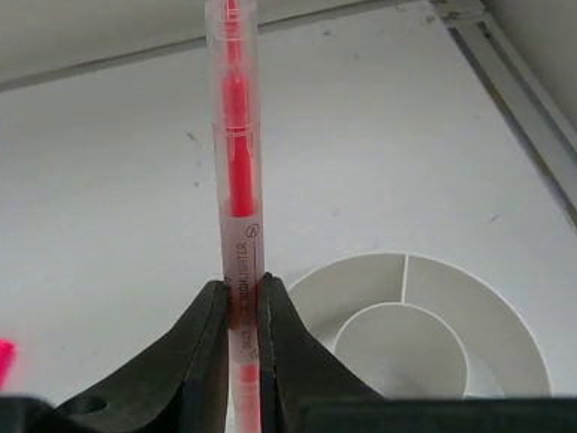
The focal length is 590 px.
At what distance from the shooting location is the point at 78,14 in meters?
0.557

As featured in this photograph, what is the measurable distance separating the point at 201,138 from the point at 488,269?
0.260 m

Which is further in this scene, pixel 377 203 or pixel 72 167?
pixel 72 167

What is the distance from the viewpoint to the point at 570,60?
537 mm

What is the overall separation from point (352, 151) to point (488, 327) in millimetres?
215

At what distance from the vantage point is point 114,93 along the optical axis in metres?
0.557

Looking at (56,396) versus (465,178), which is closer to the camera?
(56,396)

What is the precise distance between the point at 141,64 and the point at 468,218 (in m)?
0.344

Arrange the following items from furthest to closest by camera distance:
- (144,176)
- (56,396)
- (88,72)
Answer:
(88,72)
(144,176)
(56,396)

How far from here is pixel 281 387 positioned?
0.263 feet

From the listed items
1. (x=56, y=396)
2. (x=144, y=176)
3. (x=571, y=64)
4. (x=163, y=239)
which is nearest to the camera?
(x=56, y=396)

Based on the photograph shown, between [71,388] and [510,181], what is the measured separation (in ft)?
1.184

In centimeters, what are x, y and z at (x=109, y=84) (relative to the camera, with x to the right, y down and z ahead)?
(-17.3, -12.8, 56.6)

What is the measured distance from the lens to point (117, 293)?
1.427 ft

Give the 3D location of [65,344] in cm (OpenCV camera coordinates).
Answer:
(-15.9, 9.1, 41.4)

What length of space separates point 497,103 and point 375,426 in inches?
21.13

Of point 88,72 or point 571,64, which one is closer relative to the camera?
point 571,64

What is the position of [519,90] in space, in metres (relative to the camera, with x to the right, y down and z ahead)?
(0.209, -0.114, 0.540)

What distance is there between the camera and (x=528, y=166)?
47.6 centimetres

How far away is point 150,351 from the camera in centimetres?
9.5

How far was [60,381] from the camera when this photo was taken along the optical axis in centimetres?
39.8

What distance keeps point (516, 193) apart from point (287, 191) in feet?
0.584

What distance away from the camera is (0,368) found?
39.6cm
